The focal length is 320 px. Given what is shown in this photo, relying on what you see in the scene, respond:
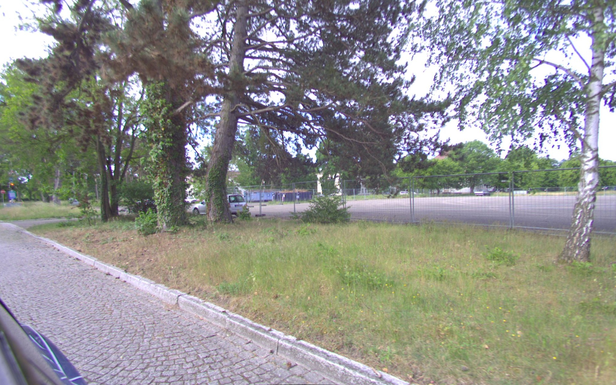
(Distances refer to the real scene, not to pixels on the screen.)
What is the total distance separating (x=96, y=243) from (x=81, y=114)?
17.4ft

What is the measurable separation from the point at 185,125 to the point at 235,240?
431cm

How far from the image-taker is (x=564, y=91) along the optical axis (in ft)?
17.7

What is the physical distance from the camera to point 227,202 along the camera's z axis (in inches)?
471

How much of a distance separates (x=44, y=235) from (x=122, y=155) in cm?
725

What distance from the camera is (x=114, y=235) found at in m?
10.3

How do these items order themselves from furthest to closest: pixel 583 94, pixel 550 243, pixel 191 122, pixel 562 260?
pixel 191 122 > pixel 550 243 > pixel 583 94 > pixel 562 260

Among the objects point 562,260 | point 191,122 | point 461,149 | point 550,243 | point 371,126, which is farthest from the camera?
point 371,126

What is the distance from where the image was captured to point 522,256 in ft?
19.2

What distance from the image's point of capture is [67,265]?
766cm

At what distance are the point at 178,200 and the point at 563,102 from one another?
31.8ft

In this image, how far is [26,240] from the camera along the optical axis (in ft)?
43.4

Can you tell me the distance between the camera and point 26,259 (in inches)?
331

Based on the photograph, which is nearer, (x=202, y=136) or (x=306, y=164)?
(x=202, y=136)

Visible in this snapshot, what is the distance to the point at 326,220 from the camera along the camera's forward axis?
13.0 meters

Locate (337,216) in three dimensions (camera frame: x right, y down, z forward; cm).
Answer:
(144, 103, 1360)

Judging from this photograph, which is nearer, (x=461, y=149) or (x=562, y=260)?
(x=562, y=260)

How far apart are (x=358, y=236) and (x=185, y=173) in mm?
5717

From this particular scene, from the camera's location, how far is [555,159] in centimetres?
663

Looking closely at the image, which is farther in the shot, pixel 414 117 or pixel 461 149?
pixel 461 149

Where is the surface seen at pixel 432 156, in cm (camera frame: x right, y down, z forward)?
(423, -112, 1043)

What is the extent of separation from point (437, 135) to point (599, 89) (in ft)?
15.4

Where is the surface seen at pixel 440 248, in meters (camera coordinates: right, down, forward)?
(3.00, 1.21, 7.03)
